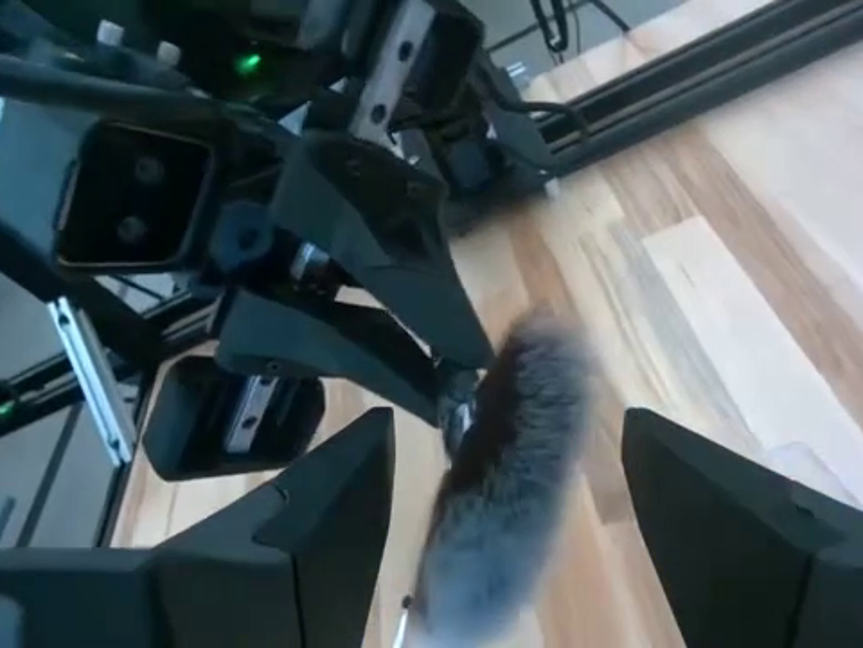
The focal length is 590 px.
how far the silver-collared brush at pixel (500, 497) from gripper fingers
0.014 meters

